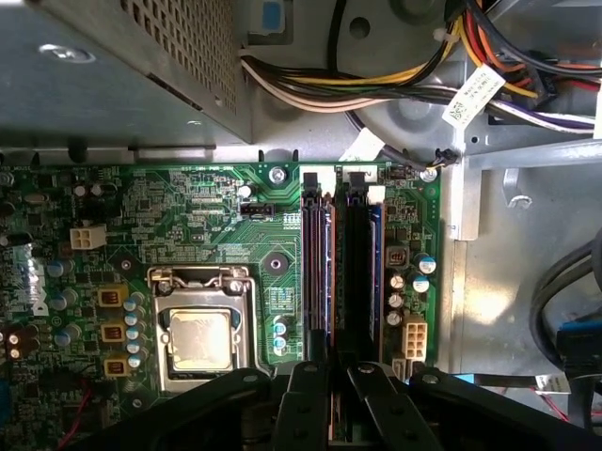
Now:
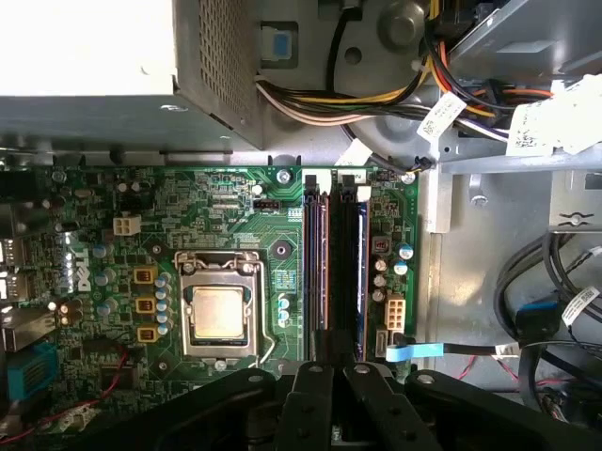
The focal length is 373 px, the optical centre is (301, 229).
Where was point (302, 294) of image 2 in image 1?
[302, 316]
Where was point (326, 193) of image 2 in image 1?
[330, 194]
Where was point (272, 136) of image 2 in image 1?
[263, 127]
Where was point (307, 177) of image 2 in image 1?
[305, 175]
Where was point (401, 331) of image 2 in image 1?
[421, 359]
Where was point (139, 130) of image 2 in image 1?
[65, 110]
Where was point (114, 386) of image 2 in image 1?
[78, 427]
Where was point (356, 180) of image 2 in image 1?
[366, 179]
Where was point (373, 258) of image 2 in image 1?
[388, 273]
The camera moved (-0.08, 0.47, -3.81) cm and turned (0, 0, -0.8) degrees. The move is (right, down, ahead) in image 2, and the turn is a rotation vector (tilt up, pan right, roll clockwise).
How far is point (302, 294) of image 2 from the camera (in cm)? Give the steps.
In image 1: (302, 316)
Lens distortion: small
With the camera's turn undone = (302, 316) rotated by (0, 0, 0.8) degrees = (301, 316)
Parallax in y = 316 - 294 = 22 px
Pixels from centre = 316 - 229 = 87 px
Depth = (focal length * move down - pixels from centre * move ahead) / parallax = (373 * 0.47 - 87 * (-3.81)) / 22 = (175.31 - (-331.47)) / 22 = 506.78 / 22 = 23.0 cm
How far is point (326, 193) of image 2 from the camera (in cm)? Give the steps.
In image 1: (330, 194)
Lens distortion: small
With the camera's turn undone = (330, 194) rotated by (0, 0, 0.8) degrees = (330, 194)
Parallax in x = 330 - 326 = 4 px, too small to triangulate
Estimated depth ≈ 20.3 cm
